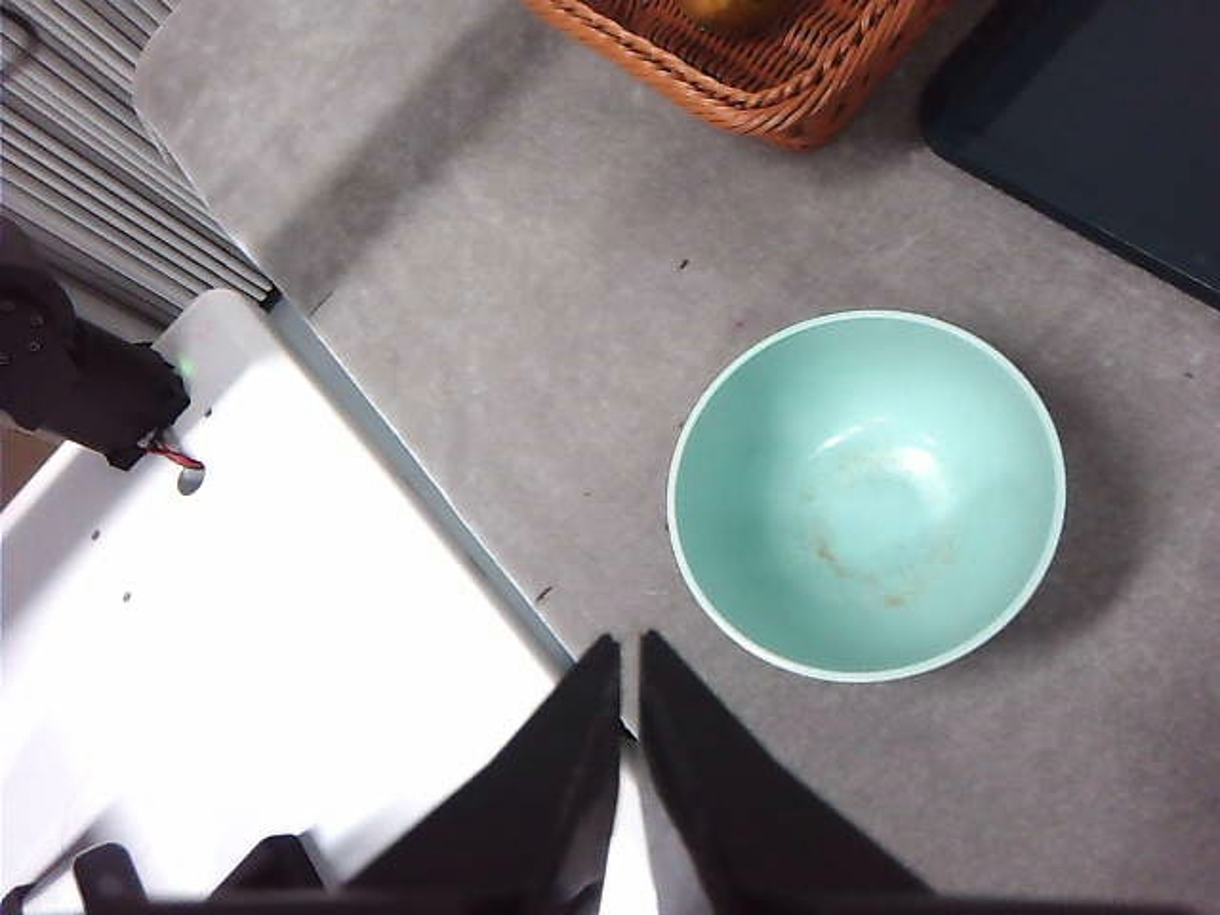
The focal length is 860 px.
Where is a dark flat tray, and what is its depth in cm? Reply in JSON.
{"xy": [1087, 124], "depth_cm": 32.8}
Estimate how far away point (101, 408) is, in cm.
42.7
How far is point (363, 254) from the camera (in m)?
0.47
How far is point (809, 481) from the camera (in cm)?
32.6
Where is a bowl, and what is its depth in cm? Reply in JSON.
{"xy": [870, 490], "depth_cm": 31.8}
